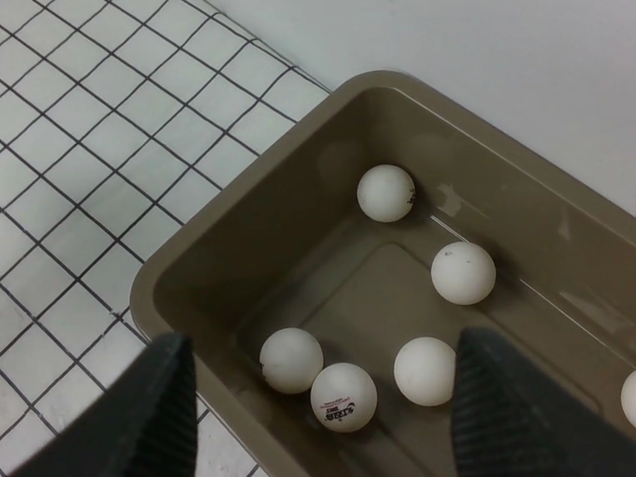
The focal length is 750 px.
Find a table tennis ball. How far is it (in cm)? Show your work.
Position in the image: (341, 390)
Endpoints: (319, 373), (367, 422)
Size in pixels = √((367 − 319)² + (422 − 373)²) = 69 px
Physical size ≈ 3.9 cm
Distance from the camera = focal length × physical size ÷ size in pixels = 750 × 3.9 ÷ 69 = 42.4 cm
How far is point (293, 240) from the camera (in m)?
0.52
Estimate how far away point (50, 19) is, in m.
0.70
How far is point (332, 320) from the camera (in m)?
0.51
